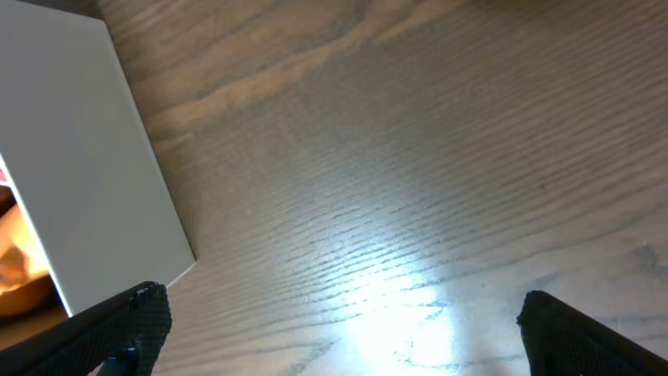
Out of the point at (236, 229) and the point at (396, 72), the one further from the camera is the point at (236, 229).
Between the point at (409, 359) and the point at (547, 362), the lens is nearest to the point at (547, 362).
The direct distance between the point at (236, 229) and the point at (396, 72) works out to 15.6 centimeters.
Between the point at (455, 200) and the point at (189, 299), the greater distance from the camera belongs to the point at (189, 299).
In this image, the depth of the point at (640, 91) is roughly 20.7 centimeters.
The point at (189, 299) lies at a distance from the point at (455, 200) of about 21.6 centimeters.
